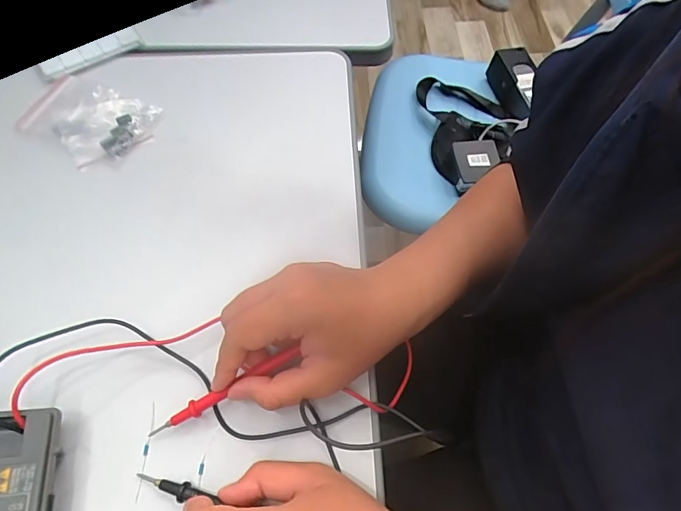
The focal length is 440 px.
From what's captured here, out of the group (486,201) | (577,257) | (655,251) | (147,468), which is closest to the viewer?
(655,251)

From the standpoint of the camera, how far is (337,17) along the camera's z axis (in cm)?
57.2

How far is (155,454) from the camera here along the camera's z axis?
0.881ft

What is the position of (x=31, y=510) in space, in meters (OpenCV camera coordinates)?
(-0.162, 0.134, 0.229)

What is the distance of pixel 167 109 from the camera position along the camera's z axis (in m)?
0.442

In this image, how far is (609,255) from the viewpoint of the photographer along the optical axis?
19.9cm

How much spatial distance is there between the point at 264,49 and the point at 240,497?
37.3 centimetres

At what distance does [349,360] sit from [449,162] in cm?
49.3

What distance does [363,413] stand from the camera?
0.281 m

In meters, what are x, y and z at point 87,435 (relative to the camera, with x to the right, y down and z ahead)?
(-0.159, 0.113, 0.274)

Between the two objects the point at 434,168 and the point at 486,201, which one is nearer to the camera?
the point at 486,201

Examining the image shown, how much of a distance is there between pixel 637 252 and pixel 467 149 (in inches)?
19.51

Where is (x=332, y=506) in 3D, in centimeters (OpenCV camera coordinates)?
(-0.4, 12.3, 21.3)

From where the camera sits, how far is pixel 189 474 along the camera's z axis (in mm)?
265

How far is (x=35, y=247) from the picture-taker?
414 millimetres

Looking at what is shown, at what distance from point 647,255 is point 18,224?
1.565 ft

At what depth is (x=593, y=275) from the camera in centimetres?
20.8

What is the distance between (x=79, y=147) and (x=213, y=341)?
0.212 meters

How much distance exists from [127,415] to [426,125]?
62.5 cm

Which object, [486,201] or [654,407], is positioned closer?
[654,407]

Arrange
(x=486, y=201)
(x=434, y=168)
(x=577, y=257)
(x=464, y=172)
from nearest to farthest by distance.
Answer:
(x=577, y=257) < (x=486, y=201) < (x=464, y=172) < (x=434, y=168)

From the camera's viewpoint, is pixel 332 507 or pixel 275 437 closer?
pixel 332 507

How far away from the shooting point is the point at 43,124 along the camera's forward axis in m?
0.378
